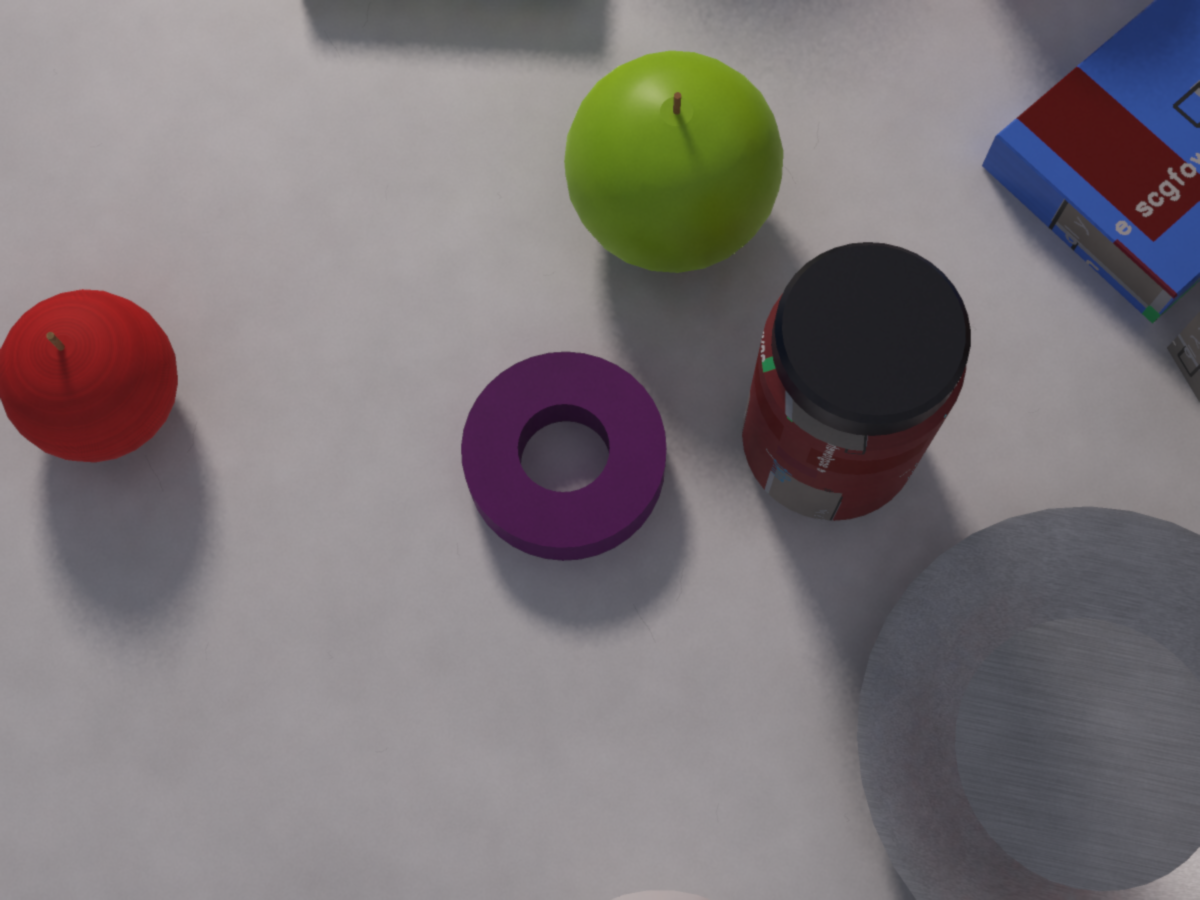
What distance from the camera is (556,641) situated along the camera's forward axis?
1.750 ft

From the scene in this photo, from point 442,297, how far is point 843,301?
17.6 cm

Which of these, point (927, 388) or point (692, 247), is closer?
point (927, 388)

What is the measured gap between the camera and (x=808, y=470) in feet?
1.619

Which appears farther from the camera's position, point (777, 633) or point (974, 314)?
point (974, 314)

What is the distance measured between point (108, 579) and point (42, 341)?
0.289ft

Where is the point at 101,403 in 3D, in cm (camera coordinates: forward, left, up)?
(51.2, 16.5, 1.5)

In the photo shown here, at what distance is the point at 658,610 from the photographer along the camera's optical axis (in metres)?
0.536

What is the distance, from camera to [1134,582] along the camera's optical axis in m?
0.525

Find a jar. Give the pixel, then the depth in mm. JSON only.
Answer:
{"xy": [854, 379], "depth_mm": 448}

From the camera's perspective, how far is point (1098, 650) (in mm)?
525

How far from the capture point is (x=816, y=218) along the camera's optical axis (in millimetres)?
581

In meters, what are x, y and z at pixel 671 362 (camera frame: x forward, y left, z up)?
(0.564, -0.026, 0.032)

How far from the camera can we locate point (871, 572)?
539mm

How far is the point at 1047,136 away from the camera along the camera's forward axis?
0.562 meters

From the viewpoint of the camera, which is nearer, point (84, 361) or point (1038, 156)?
point (84, 361)

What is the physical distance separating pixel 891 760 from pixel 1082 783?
6.6 centimetres

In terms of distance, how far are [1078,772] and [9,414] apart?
0.378 meters
